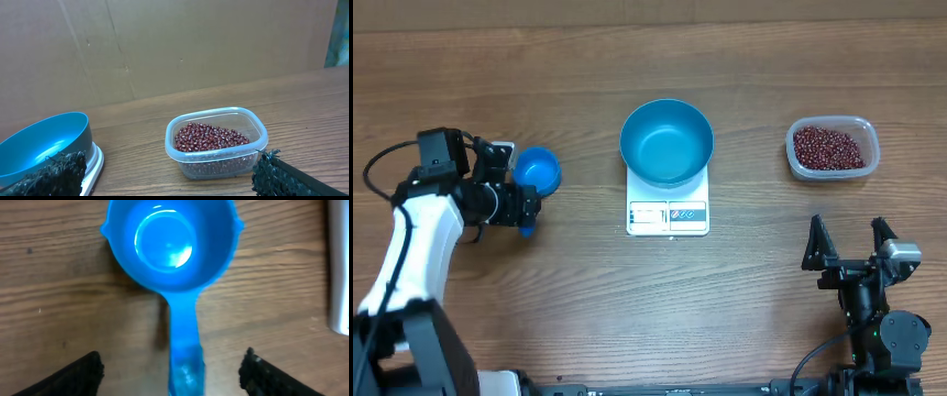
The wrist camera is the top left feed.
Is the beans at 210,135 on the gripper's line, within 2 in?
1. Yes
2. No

2. No

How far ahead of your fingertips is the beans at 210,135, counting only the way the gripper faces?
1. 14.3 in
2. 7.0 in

2. 7.0 in

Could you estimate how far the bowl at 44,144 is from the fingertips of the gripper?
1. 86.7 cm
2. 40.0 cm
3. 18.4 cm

2. 40.0 cm

